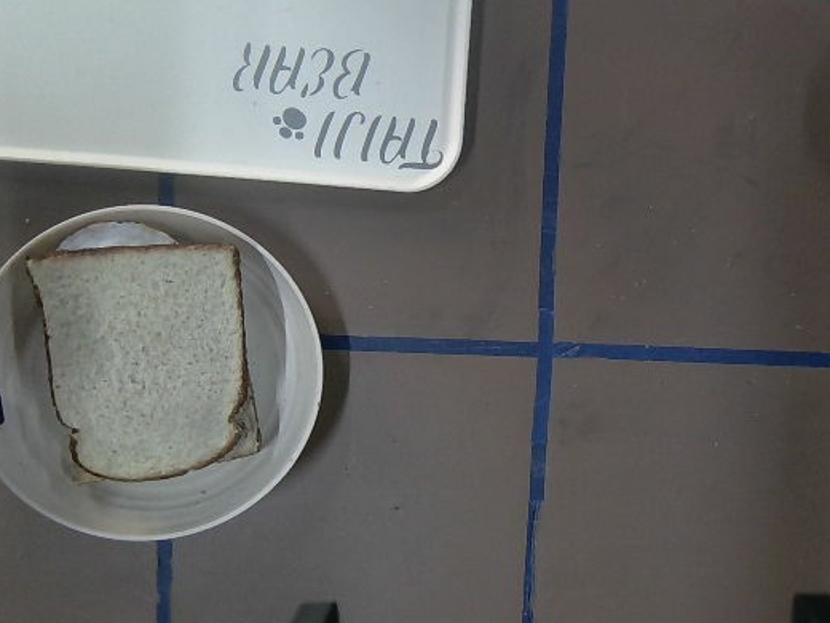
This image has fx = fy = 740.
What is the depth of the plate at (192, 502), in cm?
45.8
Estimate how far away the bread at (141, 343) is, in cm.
44.5
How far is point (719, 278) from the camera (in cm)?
48.6
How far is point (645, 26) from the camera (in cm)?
46.8
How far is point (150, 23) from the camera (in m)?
0.457
